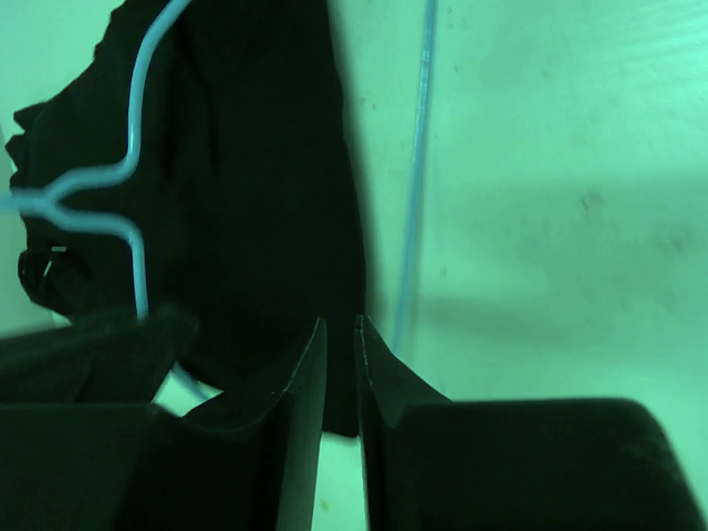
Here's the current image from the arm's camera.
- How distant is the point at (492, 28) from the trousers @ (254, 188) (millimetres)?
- 138 millimetres
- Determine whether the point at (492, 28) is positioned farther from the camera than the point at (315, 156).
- no
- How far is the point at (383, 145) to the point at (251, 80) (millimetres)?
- 76 millimetres
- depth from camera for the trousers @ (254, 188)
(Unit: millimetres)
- 236 millimetres
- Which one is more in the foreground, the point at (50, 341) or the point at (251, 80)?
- the point at (50, 341)
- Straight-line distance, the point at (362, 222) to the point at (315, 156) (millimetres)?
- 41 millimetres
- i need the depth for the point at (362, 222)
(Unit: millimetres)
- 228 millimetres
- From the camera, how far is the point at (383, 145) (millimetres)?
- 210 millimetres
